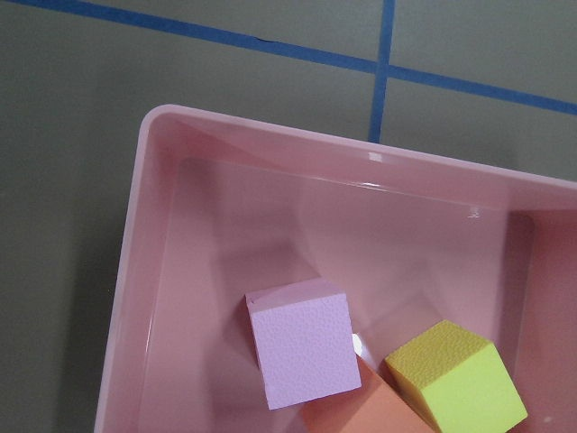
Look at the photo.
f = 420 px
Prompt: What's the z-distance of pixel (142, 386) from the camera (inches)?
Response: 12

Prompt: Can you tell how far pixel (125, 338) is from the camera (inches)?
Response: 9

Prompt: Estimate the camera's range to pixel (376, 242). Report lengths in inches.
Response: 13

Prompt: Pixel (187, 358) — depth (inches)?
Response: 12

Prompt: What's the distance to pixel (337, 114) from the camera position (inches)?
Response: 13

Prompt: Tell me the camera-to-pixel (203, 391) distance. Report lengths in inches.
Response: 12

